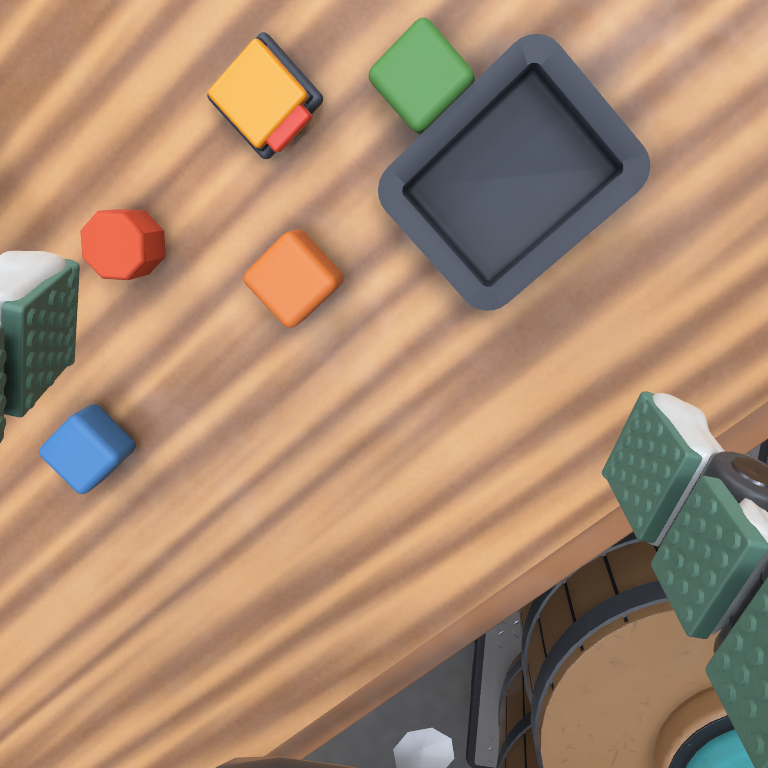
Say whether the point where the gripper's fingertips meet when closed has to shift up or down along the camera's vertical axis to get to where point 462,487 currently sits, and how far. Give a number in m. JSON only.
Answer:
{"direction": "down", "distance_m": 0.096}

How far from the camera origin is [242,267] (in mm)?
619

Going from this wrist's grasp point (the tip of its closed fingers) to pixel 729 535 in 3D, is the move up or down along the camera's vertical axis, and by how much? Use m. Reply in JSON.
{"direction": "down", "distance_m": 0.026}

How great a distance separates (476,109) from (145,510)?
479 millimetres

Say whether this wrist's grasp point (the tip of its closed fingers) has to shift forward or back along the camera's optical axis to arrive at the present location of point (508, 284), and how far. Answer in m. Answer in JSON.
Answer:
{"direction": "forward", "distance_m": 0.406}

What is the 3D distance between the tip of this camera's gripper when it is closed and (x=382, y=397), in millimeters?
483

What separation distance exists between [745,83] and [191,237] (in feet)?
1.489

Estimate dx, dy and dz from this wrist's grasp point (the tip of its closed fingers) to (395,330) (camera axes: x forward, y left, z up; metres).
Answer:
(0.465, -0.014, 0.044)

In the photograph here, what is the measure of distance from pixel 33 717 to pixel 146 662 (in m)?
0.167

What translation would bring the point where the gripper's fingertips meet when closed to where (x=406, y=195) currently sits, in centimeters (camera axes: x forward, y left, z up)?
(40.8, -2.2, 14.6)

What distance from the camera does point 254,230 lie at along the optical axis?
60.8 centimetres

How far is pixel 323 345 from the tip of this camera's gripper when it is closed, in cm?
48.1

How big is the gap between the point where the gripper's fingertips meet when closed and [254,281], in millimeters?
444

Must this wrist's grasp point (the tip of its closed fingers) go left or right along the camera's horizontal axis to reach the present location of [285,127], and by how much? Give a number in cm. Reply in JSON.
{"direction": "left", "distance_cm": 7.2}

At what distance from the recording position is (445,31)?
545 millimetres

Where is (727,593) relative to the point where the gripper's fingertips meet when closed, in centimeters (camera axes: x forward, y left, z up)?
(-3.4, -6.0, -3.6)

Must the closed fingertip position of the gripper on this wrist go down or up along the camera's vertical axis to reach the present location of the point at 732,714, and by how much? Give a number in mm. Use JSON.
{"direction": "down", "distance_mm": 52}

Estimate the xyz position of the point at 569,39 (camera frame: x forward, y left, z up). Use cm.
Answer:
(53.5, -13.9, 25.9)

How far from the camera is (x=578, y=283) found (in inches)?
22.91

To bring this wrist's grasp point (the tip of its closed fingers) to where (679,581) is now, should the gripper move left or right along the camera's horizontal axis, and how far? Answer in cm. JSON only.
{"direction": "right", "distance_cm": 5.6}
